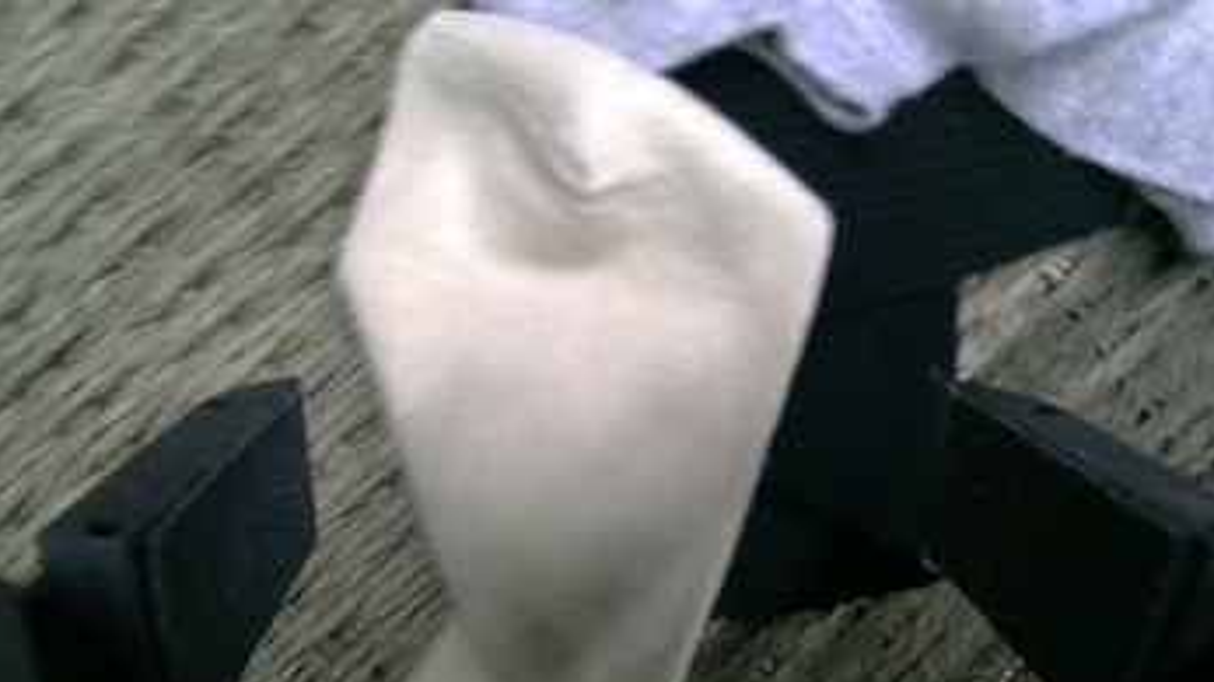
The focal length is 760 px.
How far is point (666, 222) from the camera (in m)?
0.118
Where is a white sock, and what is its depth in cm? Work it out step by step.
Pixel: (589, 243)
Edge pixels: (385, 398), (748, 505)
Size in pixels = √((748 - 385)² + (505 - 398)²) = 378 px
Real size ≈ 6.2 cm
Depth = focal length × real size / size in pixels = 760 × 6.2 / 378 = 12.5 cm
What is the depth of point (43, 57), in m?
0.130
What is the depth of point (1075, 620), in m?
0.075
